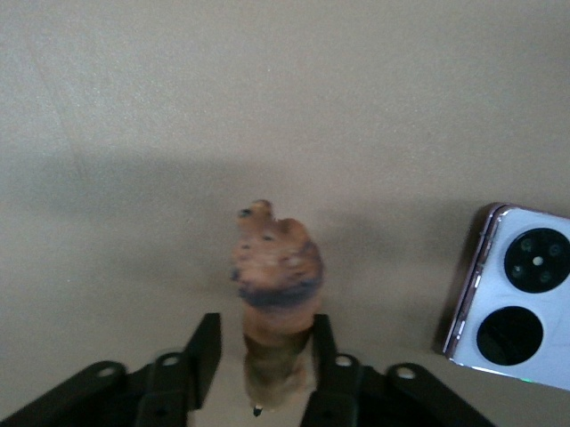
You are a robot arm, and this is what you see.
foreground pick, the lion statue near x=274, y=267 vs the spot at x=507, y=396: the lion statue near x=274, y=267
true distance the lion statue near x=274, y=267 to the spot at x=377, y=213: 77 millimetres
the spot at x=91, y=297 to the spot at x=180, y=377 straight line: 111 millimetres
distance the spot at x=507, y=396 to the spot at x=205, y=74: 235 millimetres
